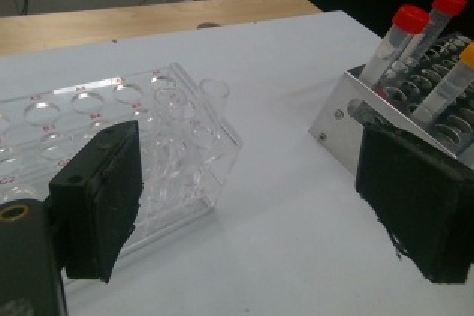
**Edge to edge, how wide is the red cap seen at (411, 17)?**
2.1 centimetres

